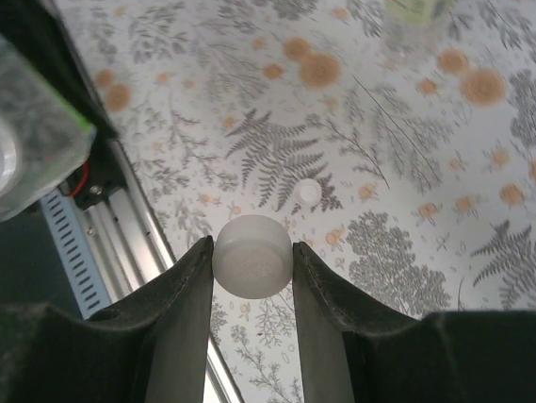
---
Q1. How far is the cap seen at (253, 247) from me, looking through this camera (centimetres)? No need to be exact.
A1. 13

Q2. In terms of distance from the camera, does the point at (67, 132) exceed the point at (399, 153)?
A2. no

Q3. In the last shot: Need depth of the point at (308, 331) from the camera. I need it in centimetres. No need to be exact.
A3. 10

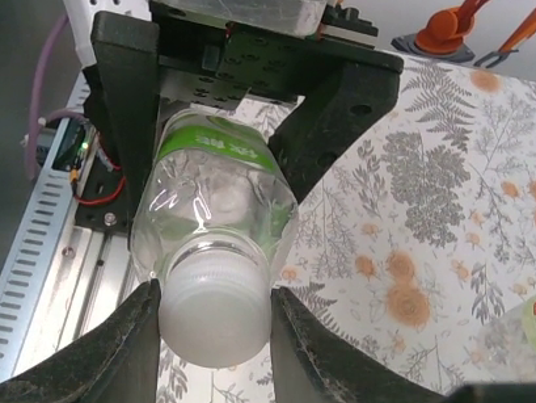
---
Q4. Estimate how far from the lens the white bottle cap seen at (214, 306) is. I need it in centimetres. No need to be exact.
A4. 14

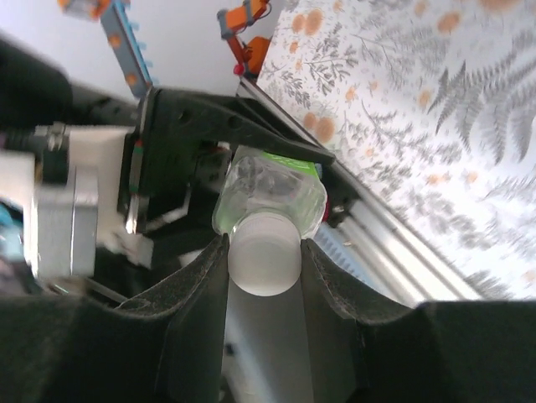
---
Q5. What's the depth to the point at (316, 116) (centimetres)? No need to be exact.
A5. 53

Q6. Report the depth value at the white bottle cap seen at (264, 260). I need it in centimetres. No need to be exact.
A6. 14

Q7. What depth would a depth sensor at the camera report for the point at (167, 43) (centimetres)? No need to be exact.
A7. 61

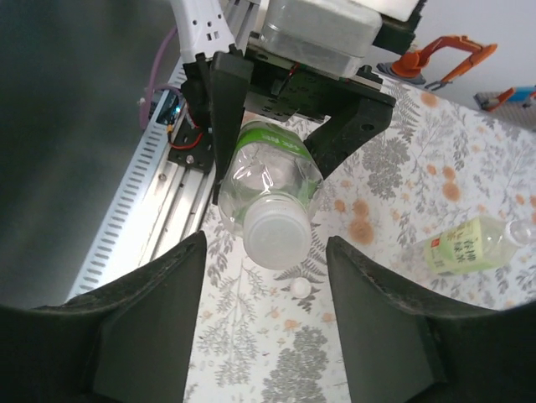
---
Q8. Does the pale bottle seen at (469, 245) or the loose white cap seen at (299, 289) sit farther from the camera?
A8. loose white cap

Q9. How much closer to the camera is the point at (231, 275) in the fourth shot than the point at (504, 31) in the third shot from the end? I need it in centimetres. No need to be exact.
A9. 28

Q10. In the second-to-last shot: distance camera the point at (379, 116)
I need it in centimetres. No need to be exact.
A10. 44

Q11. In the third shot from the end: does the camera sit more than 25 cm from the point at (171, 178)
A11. no

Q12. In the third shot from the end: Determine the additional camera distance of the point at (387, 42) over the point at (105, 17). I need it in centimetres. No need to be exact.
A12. 63

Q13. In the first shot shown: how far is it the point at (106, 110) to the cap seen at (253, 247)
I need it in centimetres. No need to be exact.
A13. 43

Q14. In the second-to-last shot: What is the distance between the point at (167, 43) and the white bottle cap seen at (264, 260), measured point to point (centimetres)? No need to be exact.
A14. 60

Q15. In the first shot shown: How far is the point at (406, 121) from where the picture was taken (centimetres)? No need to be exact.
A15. 40

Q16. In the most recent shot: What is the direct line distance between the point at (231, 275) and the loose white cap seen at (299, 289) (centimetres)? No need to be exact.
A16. 10

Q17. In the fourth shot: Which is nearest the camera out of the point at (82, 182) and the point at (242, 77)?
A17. point at (242, 77)

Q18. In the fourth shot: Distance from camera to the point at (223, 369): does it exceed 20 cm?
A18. yes

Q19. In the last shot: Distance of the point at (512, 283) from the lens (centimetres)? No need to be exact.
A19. 59

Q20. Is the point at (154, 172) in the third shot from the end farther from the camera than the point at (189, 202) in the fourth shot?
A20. no

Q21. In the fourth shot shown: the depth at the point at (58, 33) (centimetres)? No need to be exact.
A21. 56

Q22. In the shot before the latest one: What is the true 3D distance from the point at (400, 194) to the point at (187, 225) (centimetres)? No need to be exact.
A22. 30

